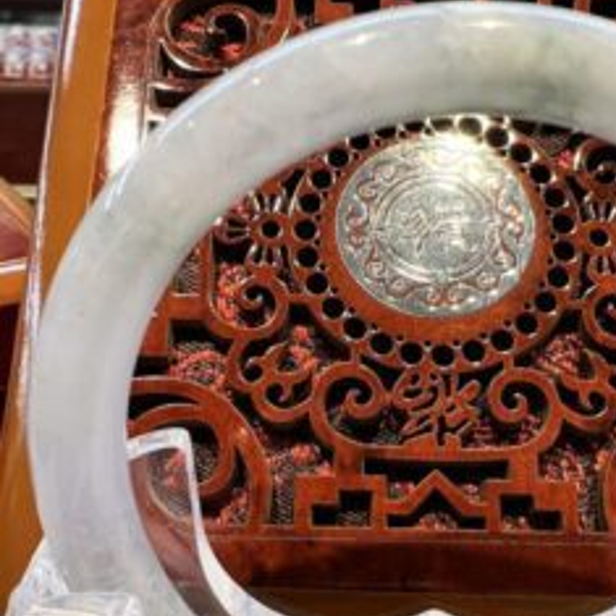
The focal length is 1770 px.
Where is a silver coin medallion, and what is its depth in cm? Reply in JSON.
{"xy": [436, 226], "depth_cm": 20.4}
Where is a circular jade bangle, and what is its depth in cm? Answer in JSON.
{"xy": [415, 90], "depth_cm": 15.2}
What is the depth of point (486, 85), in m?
0.152
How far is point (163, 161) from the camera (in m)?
0.151
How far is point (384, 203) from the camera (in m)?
0.205
